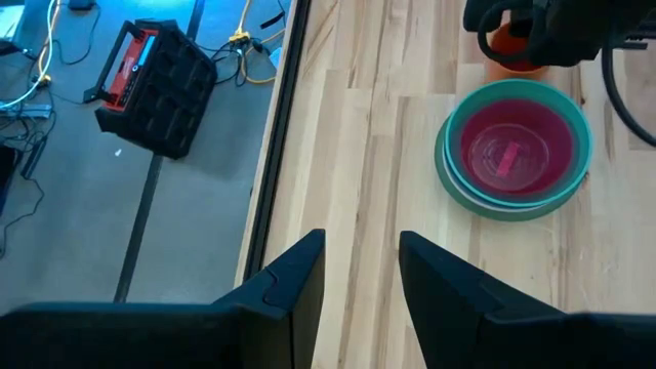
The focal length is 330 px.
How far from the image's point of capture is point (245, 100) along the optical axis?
1.62m

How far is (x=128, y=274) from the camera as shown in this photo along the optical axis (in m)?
1.51

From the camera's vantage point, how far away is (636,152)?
43.9 cm

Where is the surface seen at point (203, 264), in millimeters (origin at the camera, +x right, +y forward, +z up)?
(-550, 1426, -336)

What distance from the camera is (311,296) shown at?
74mm

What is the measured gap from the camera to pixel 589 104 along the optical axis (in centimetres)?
47.1

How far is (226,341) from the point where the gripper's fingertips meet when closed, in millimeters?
78

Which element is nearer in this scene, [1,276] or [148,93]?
[148,93]

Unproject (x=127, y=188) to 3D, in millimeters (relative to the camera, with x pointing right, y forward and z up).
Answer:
(-1021, 1651, -5)

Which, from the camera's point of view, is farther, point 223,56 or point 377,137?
point 223,56

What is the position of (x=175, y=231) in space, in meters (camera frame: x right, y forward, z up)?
(-0.709, 1.509, -0.201)

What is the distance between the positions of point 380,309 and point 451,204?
0.595 ft

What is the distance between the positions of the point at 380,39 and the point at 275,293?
60.6cm

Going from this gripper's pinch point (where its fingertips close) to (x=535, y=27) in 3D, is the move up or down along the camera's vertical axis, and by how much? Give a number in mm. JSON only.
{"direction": "up", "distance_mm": 173}

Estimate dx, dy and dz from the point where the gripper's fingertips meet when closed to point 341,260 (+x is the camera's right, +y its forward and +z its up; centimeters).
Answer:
(0.6, 39.1, -9.2)

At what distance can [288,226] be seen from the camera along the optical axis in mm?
537

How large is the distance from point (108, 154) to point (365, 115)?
5.649 feet

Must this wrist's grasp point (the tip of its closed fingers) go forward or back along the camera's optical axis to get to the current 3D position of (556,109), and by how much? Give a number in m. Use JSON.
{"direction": "forward", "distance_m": 0.275}

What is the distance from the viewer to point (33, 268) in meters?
1.67

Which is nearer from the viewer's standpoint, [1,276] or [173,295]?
[173,295]

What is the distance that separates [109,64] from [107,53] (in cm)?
84.3

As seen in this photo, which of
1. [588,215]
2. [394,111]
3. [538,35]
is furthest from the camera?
[394,111]

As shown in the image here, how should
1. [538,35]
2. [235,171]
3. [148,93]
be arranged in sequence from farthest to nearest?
1. [235,171]
2. [148,93]
3. [538,35]

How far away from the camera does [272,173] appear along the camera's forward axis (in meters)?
0.56

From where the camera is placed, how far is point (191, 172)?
5.177 feet

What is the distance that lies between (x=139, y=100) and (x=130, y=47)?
0.908 ft

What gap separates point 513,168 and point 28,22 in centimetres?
314.2
